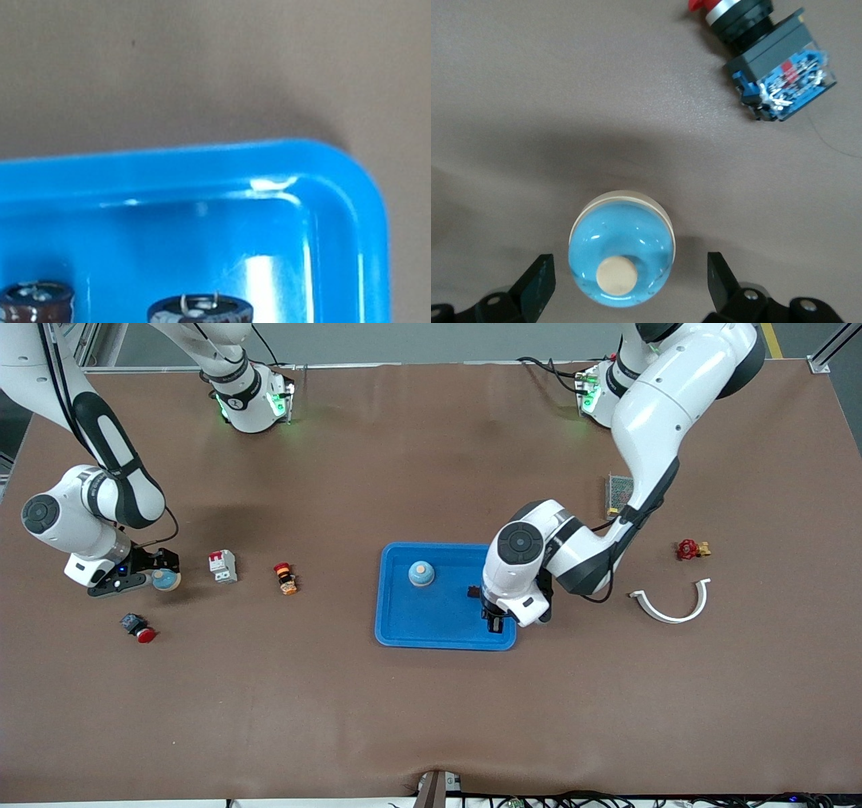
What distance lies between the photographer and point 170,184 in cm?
18.7

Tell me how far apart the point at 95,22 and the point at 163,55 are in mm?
30

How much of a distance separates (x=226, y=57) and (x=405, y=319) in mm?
142

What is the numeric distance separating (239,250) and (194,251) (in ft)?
0.064

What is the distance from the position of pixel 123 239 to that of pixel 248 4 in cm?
11.1

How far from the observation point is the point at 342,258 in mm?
204

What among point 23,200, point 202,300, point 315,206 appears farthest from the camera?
point 315,206

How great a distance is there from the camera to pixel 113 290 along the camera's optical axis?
22.2cm

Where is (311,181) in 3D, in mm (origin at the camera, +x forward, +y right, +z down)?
(189, 35, 7)

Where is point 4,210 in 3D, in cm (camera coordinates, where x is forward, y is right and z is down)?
(21.7, -8.7, 2.0)

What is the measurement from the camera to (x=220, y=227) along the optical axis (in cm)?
22.1

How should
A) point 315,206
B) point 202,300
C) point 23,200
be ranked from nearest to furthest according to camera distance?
1. point 202,300
2. point 23,200
3. point 315,206

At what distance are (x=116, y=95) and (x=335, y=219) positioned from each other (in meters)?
0.102

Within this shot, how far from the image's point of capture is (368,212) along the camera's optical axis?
190 millimetres

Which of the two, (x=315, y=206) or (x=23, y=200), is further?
(x=315, y=206)

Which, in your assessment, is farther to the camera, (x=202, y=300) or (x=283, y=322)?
(x=283, y=322)

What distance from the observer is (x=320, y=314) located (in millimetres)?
223

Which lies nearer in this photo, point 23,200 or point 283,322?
point 23,200

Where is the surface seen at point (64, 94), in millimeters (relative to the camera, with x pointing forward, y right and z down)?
(215, -62, -27)

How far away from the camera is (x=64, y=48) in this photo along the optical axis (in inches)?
8.41

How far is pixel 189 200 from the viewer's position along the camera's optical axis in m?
0.219

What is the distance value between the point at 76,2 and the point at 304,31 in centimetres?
9.3

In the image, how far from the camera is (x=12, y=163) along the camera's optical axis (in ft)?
0.604
